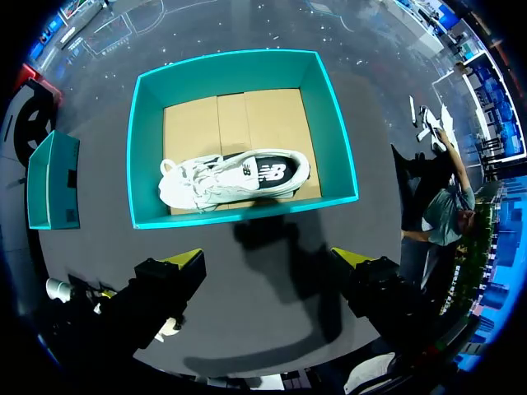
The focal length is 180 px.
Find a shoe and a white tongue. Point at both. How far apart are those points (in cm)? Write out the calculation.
Shoe: pixel (203, 183), depth ≈ 27.8 cm
White tongue: pixel (242, 176), depth ≈ 27.2 cm
Gap across the image ≈ 6.7 cm
Depth gap = 27.8 - 27.2 = 0.6 cm
Total distance = sqrt(gap across the image^2 + depth gap^2) = sqrt(6.7^2 + 0.6^2) = 6.7 cm
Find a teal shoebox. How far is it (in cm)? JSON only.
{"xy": [227, 73], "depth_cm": 30.3}
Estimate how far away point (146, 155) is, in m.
0.274
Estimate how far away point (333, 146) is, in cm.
29.7
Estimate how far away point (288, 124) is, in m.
0.390
